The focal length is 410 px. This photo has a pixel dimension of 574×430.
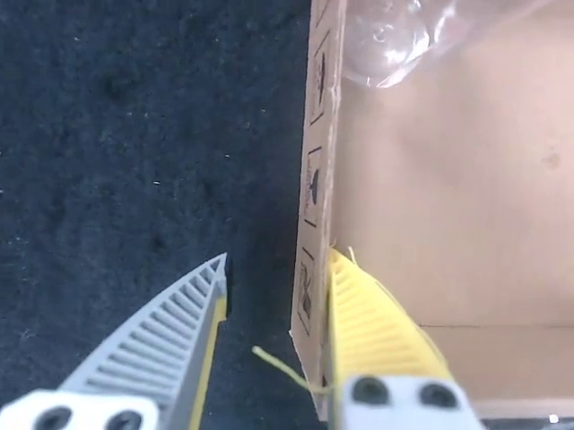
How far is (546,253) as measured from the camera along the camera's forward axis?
164 millimetres

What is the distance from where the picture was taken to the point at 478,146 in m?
0.16

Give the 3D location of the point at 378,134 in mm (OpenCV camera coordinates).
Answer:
(39, -28, 155)

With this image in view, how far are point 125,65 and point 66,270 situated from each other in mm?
74

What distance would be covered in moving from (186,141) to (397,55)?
85 mm

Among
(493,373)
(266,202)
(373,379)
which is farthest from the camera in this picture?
(266,202)

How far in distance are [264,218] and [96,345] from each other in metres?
0.07

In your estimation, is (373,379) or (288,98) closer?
(373,379)

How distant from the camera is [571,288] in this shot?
0.16 metres

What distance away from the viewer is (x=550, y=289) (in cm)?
16.2

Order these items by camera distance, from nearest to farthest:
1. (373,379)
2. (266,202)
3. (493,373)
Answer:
(373,379) → (493,373) → (266,202)

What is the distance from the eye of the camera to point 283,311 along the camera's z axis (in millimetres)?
154

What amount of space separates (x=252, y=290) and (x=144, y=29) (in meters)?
0.10

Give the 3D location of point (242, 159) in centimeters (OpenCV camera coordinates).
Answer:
(-1.2, -1.8, 14.8)

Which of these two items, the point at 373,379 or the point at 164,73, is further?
the point at 164,73

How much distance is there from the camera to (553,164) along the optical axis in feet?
0.54

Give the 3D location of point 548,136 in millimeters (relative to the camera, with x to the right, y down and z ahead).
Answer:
(108, -29, 162)

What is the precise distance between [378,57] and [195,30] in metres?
0.07

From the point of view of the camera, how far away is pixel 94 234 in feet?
0.47

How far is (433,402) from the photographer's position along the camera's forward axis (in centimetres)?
7.7

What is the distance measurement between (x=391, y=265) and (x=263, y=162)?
6.3 centimetres

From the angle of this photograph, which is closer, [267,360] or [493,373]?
[493,373]

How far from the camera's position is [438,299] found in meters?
0.16
